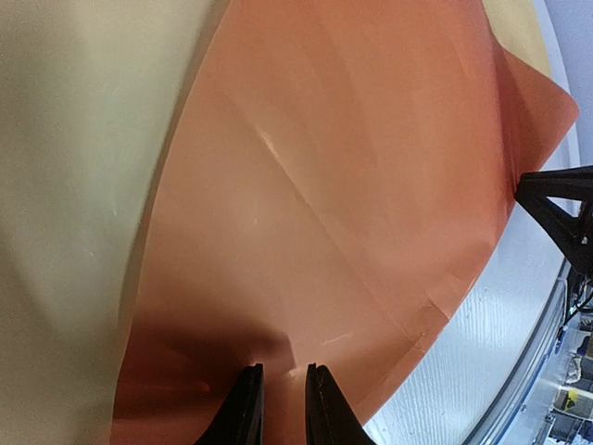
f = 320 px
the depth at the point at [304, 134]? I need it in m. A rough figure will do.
approximately 0.10m
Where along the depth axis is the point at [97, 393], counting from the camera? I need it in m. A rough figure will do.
approximately 0.07m
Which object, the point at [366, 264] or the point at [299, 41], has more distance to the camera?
the point at [366, 264]
